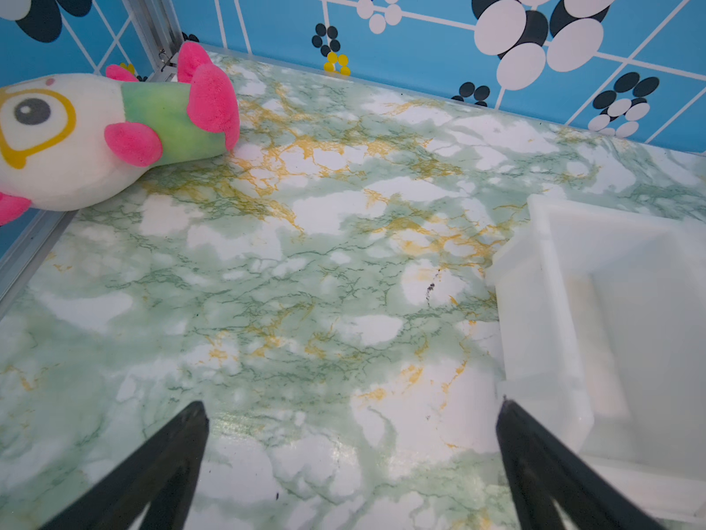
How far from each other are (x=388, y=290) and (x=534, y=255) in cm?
11.2

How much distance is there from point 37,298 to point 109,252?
5.4 centimetres

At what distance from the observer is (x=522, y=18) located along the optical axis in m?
0.331

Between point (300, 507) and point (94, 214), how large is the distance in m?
0.278

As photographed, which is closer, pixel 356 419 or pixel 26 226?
pixel 356 419

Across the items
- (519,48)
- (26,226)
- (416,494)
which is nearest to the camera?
(416,494)

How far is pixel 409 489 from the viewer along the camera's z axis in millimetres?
207

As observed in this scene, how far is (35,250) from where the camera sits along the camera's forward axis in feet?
0.798

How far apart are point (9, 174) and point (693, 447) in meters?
0.477

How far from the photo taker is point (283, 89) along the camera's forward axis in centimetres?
35.3

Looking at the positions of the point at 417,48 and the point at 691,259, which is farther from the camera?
the point at 417,48

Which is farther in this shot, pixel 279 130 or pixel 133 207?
pixel 279 130

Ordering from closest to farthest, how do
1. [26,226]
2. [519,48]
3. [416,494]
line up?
[416,494] < [26,226] < [519,48]

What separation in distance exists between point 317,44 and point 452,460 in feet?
1.478

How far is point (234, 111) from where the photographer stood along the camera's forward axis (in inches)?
9.47

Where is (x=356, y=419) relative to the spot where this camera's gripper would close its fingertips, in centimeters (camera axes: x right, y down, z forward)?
(0.5, 5.8, 12.3)

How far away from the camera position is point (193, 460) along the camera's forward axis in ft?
0.308

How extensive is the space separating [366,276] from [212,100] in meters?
0.183

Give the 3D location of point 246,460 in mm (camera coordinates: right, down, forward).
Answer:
(-70, 120, 202)

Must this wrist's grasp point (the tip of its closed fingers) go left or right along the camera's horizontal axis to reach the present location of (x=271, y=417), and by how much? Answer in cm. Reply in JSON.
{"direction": "left", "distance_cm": 5.5}

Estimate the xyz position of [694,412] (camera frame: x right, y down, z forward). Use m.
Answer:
(0.220, 0.089, 0.199)

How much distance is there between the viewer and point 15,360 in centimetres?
20.9

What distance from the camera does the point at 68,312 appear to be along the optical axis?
0.225 meters

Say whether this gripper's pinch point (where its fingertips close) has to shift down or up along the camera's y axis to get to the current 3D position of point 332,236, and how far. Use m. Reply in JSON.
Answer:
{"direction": "up", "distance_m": 0.071}

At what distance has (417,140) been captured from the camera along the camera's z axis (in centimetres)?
34.3

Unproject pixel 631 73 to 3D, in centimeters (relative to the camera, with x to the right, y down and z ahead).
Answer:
(35.0, -22.5, 36.3)

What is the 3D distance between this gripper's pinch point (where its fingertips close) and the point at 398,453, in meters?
0.144
